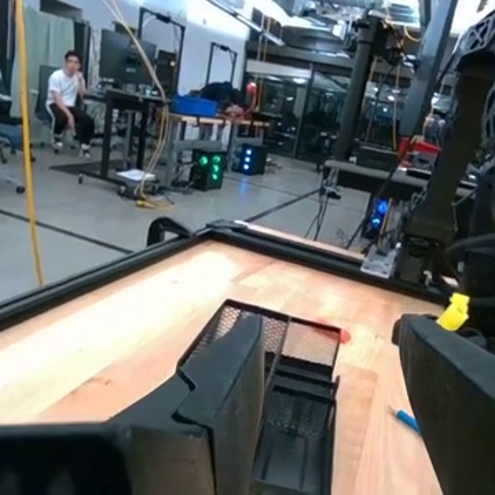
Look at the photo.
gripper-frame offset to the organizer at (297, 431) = Left 1 cm; down 20 cm; forward 19 cm.
